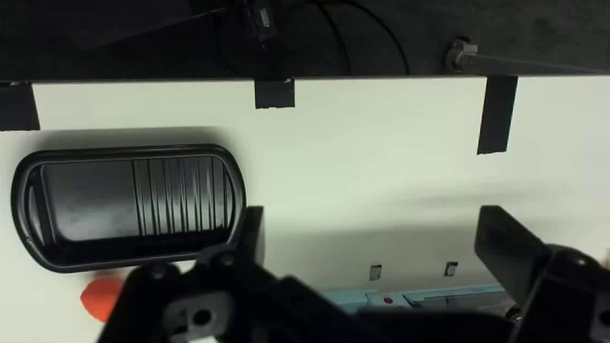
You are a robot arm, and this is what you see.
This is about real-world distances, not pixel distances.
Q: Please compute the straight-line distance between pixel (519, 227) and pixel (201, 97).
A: 409 millimeters
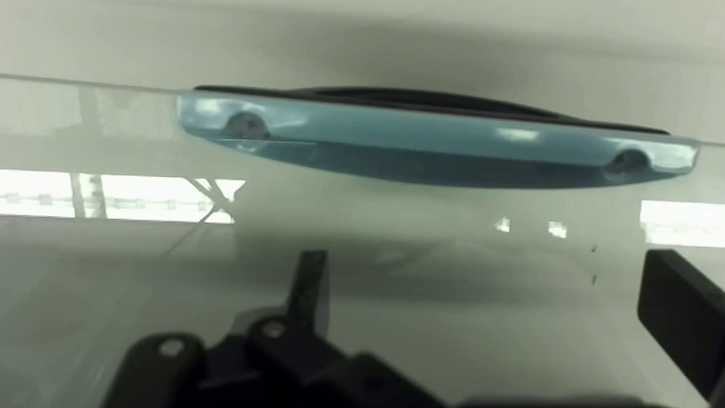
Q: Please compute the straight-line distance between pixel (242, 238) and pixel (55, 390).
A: 93 millimeters
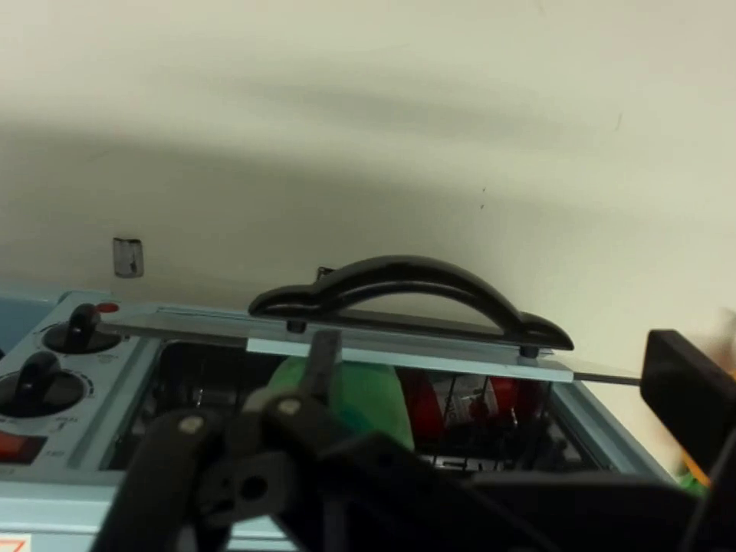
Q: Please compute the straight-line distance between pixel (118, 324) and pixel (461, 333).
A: 181 millimeters
